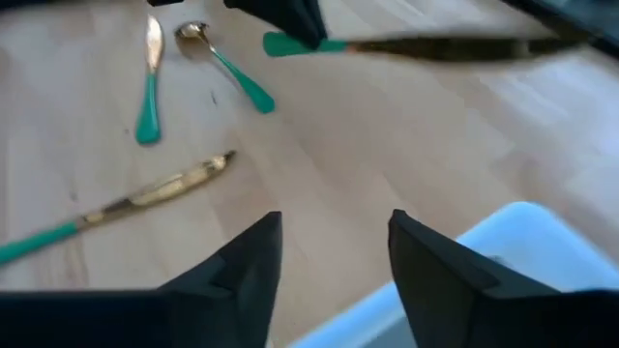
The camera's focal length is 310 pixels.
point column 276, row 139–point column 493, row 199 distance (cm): 19.7
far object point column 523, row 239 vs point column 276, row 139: point column 276, row 139
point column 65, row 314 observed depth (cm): 3.5
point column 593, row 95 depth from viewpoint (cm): 35.5
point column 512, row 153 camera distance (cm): 29.7
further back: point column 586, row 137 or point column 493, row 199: point column 586, row 137
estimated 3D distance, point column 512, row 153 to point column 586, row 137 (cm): 9.0
